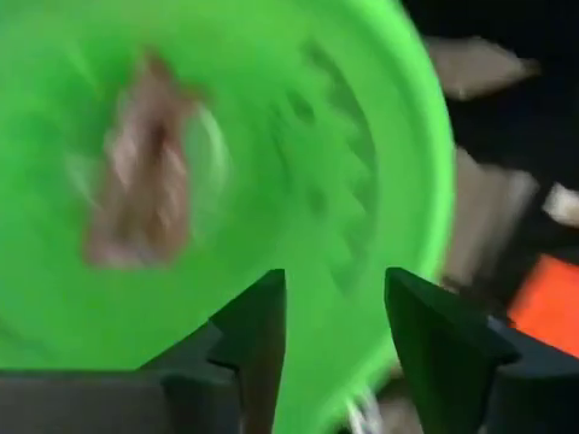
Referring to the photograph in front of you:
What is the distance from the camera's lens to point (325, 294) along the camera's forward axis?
17.2 centimetres

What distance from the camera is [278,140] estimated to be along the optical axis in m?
0.20

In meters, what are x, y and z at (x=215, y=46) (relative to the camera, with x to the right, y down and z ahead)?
(-0.028, -0.064, 0.147)

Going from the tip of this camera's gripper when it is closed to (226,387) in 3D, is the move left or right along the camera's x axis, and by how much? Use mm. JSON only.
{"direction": "left", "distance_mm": 20}

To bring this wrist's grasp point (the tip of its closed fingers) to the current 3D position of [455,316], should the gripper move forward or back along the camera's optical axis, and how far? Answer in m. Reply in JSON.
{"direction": "back", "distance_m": 0.037}

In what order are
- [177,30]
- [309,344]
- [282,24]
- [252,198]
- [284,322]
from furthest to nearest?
[252,198] → [309,344] → [177,30] → [282,24] → [284,322]

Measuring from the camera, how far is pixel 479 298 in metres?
1.78

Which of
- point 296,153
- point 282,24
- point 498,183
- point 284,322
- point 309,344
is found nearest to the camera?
point 284,322

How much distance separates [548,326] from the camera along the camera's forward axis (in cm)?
153.7

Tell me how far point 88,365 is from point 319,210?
113 mm

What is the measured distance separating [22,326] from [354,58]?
140mm

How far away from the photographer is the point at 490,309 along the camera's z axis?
5.680 ft

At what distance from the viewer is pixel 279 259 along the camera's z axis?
197mm

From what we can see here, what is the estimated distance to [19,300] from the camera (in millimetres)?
138

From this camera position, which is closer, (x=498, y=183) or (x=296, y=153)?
(x=296, y=153)

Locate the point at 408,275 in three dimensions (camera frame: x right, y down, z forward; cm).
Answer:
(3.0, 1.5, 9.7)

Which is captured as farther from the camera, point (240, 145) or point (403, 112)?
point (240, 145)

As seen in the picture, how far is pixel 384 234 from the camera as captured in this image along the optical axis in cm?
15.4

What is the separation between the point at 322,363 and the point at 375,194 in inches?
2.75

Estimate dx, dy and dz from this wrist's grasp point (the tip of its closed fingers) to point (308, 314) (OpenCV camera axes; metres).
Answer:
(-0.004, 0.022, 0.061)

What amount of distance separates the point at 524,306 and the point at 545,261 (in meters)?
0.22

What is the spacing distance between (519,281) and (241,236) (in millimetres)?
1768

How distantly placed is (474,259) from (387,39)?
1955 millimetres

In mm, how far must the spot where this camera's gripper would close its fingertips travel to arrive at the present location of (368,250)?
56

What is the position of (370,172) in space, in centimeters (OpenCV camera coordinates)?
(3.2, -1.7, 15.1)

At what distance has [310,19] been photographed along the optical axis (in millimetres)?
109

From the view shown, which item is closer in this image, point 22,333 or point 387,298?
point 387,298
